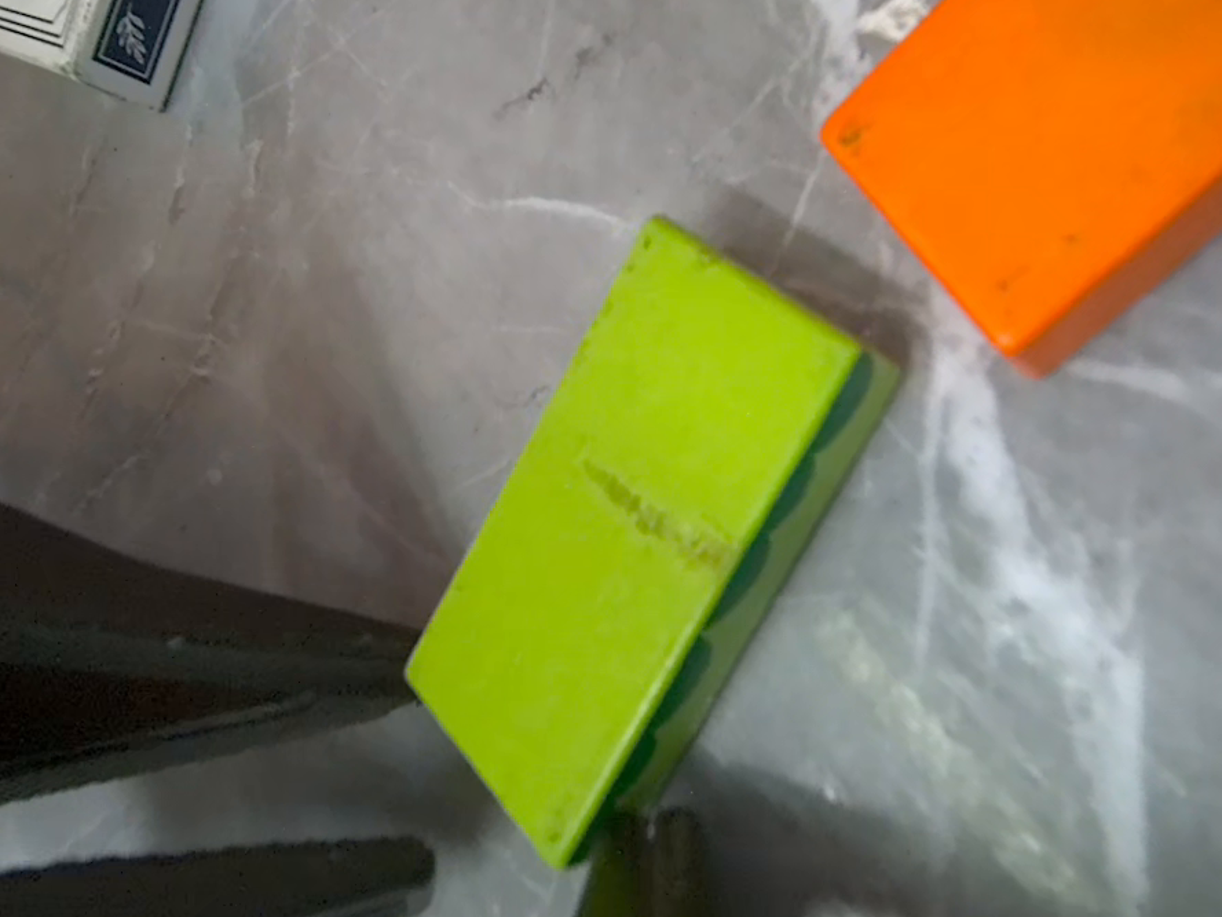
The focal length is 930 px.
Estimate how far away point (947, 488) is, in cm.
9.2
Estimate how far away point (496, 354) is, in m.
0.128
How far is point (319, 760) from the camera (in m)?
0.132
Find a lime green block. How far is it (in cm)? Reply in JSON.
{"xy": [712, 413], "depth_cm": 9.1}
